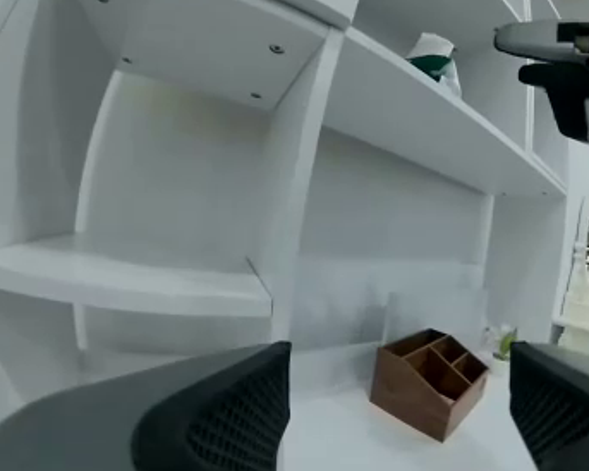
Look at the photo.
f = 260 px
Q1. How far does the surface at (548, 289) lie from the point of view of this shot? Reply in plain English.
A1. From the lens, the surface at (548, 289) is about 0.452 m away.

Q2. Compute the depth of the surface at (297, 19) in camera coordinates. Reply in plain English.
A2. Looking through the camera, the surface at (297, 19) is about 0.191 m away.

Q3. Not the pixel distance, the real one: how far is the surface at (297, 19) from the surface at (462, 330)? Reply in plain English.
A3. Going straight from the surface at (297, 19) to the surface at (462, 330) covers 0.784 m.

